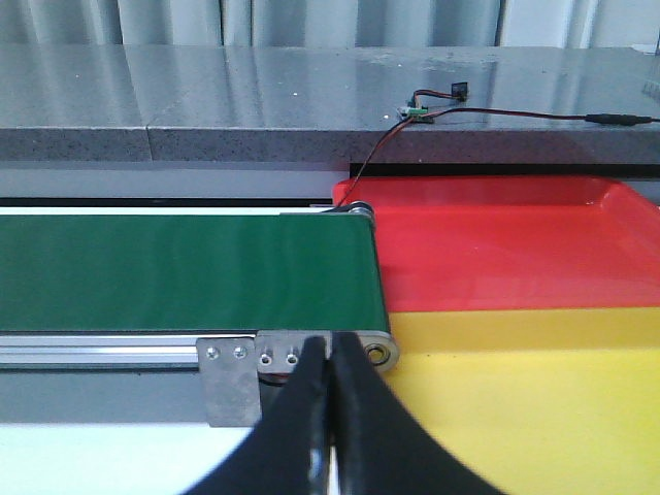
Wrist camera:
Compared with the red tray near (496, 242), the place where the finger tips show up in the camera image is lower.
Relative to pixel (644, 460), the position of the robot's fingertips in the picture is higher.
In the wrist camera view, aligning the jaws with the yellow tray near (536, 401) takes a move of 13 centimetres right and 14 centimetres down.
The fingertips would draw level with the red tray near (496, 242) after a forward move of 38 centimetres.
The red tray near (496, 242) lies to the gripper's right.
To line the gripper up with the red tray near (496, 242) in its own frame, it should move 16 centimetres right and 12 centimetres down.
